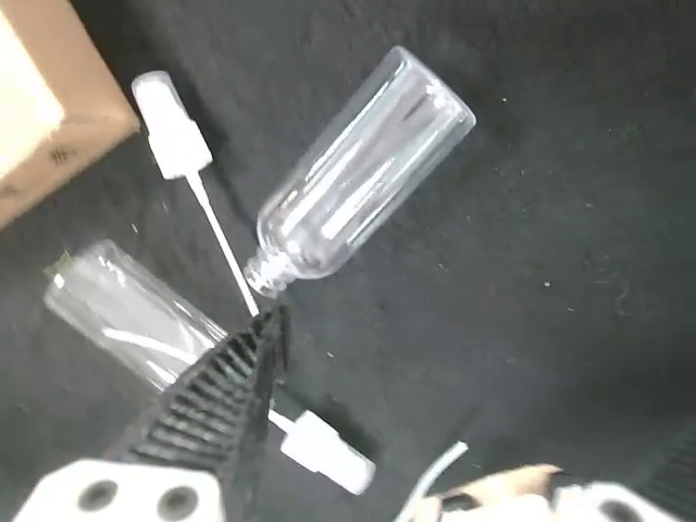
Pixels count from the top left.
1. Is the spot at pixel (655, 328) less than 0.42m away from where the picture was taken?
Yep.
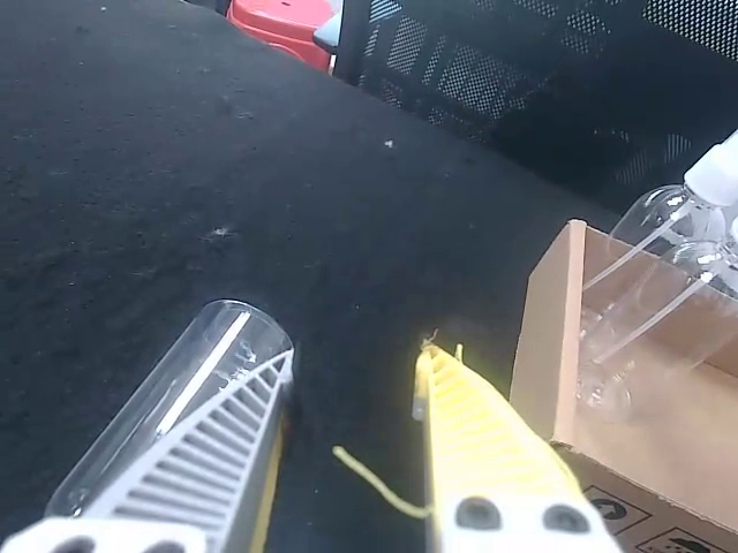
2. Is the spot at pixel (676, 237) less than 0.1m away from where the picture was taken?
Nope.
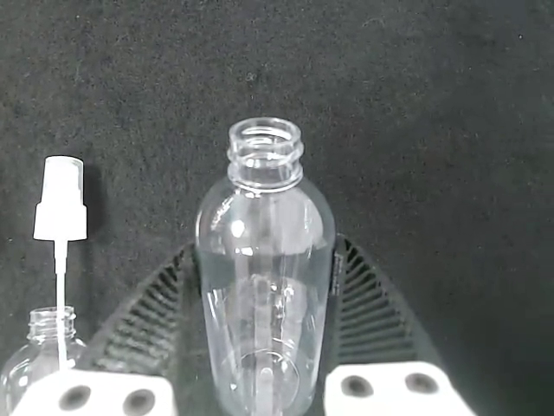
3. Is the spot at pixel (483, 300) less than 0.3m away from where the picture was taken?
Yep.
